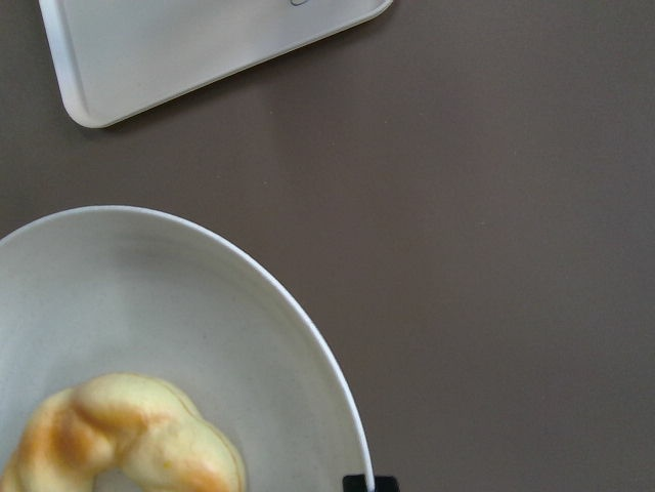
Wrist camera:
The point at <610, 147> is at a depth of 0.313m.
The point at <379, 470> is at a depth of 0.358m.
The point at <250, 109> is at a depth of 0.379m.
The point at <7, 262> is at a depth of 0.192m.
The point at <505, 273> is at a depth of 0.332m.
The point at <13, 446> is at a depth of 0.203m.
